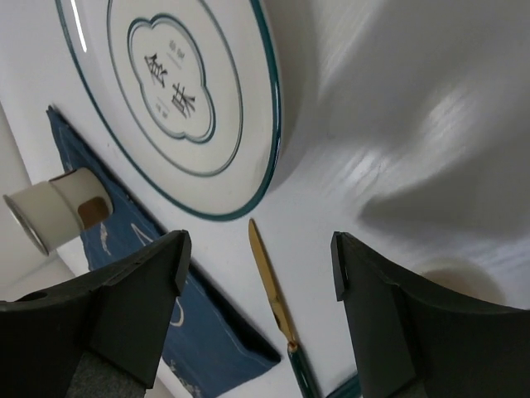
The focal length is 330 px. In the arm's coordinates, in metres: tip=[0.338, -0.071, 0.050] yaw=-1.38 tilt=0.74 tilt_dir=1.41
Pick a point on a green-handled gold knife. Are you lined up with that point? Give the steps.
Green-handled gold knife: pixel (299, 361)
Going straight down, the gripper lands at: (305, 202)
Offset right in the picture ≈ 0.008 m
Offset up in the picture ≈ -0.154 m
Picture right, in the arm's axes = (cos(yaw), sin(yaw)) = (cos(-1.38), sin(-1.38)) = (0.190, -0.982)
Picture up, in the arm's axes = (-sin(yaw), cos(yaw)) = (0.982, 0.190)
Move = offset right × picture right + offset up × picture up = 0.008 × (0.190, -0.982) + (-0.154) × (0.982, 0.190) = (-0.150, -0.037) m
Target = tip + move = (0.338, -0.071) + (-0.150, -0.037) = (0.188, -0.108) m
Length of the move = √((-0.150)² + (-0.037)²) = 0.154 m
Lined up (within 0.02 m)? 0.154 ≥ 0.02, so no
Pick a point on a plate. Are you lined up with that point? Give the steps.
Plate: pixel (179, 74)
Going straight down, the gripper lands at: (305, 202)
Offset right in the picture ≈ -0.085 m
Offset up in the picture ≈ 0.051 m
Picture right, in the arm's axes = (cos(yaw), sin(yaw)) = (cos(-1.38), sin(-1.38)) = (0.190, -0.982)
Picture up, in the arm's axes = (-sin(yaw), cos(yaw)) = (0.982, 0.190)
Move = offset right × picture right + offset up × picture up = -0.085 × (0.190, -0.982) + 0.051 × (0.982, 0.190) = (0.034, 0.093) m
Target = tip + move = (0.338, -0.071) + (0.034, 0.093) = (0.372, 0.022) m
Length of the move = √(0.034² + 0.093²) = 0.099 m
Lined up (within 0.02 m)? 0.099 ≥ 0.02, so no
